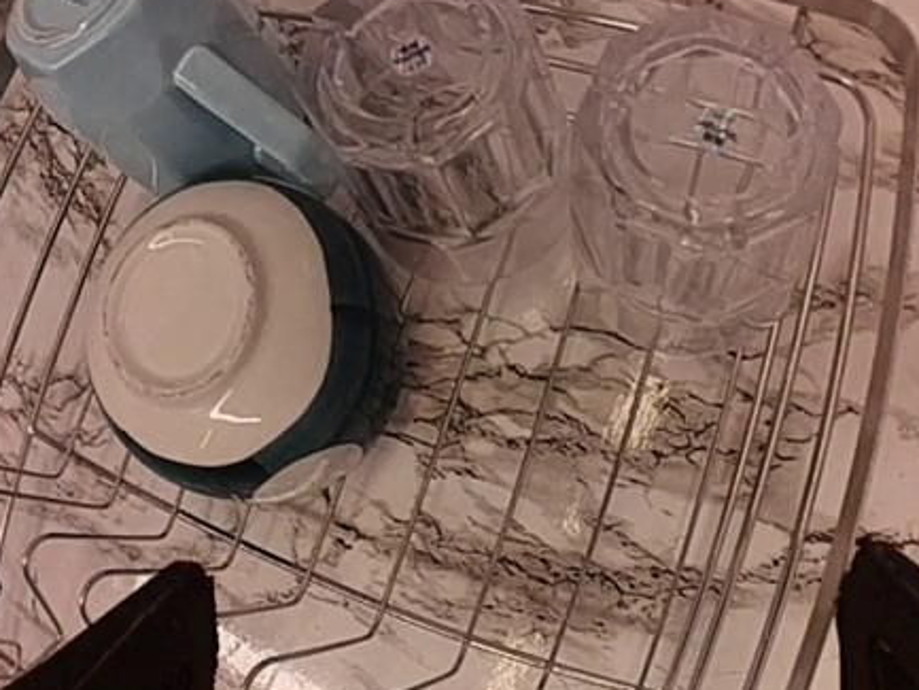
To bring the light blue mug to the middle of the view, should the image content be dragged right or left?
Answer: right
Suppose someone nudged the light blue mug closer to the gripper. In the camera's view, would it shift right or left?
Answer: right
